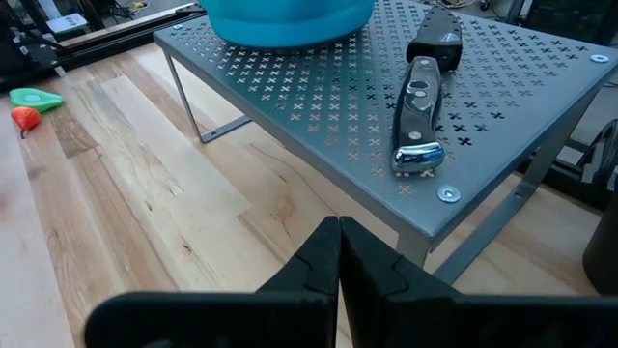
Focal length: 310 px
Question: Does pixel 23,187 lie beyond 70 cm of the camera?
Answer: No

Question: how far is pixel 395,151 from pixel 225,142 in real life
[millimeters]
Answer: Around 293 mm.

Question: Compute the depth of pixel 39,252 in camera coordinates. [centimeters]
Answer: Around 29.7 cm.

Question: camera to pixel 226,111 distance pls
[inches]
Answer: Around 17.6 in.

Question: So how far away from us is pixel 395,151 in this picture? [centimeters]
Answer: 14.4 cm, roughly.

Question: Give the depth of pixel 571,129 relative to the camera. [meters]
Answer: Its depth is about 0.252 m.

